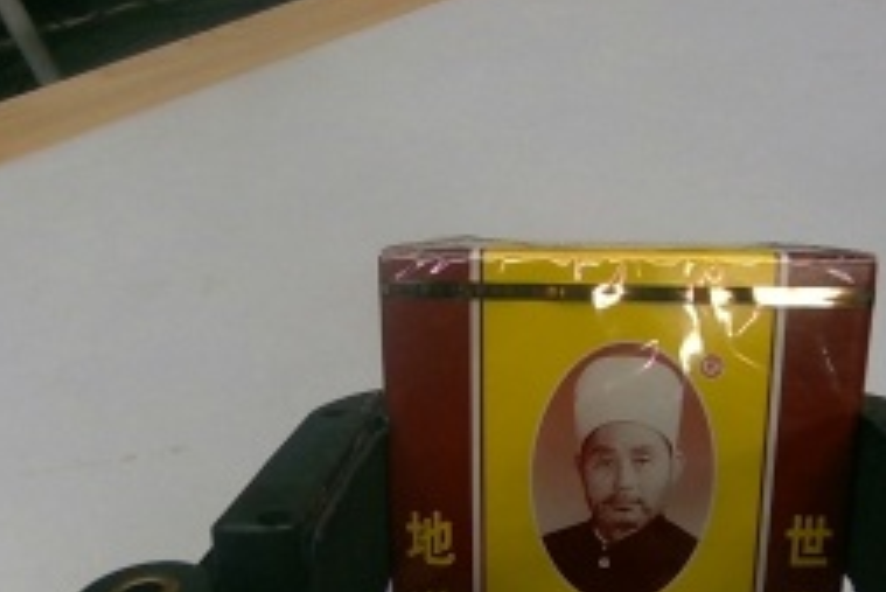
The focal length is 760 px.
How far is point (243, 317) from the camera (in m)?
0.26
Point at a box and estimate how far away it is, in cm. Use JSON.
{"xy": [621, 380], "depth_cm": 8.6}
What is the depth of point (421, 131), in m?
0.32
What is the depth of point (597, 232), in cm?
28.0
